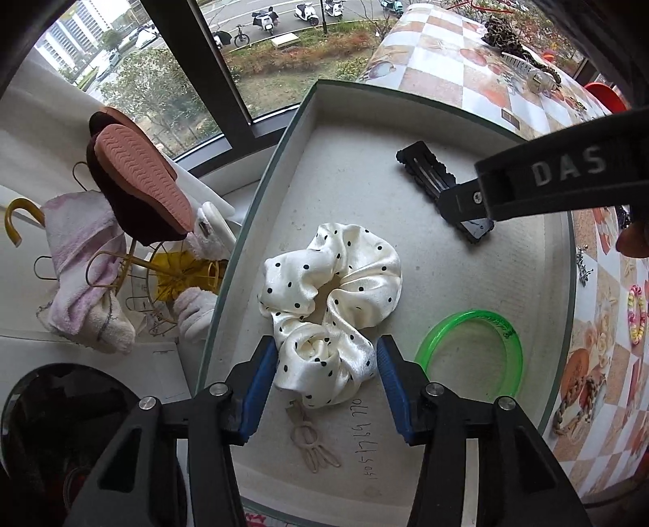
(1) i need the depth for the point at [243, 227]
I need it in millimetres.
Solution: 130 mm
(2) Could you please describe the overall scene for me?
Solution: A dark gripper with blue-lined fingers reaches over a shallow container holding a few small items, set beside a window. A patterned tablecloth lies to the right, and slippers and small cloth items hang on the left. Parked scooters and greenery can be seen outside.
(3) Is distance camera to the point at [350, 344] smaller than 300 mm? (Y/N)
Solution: Y
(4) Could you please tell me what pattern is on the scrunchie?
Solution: Black polka dots
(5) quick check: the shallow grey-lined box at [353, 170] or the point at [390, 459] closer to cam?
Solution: the point at [390, 459]
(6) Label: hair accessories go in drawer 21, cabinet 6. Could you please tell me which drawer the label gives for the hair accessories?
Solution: The label says they go in drawer 21.
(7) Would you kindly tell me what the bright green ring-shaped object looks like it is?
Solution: It looks like a roll of tape or a plain bracelet-like ring.
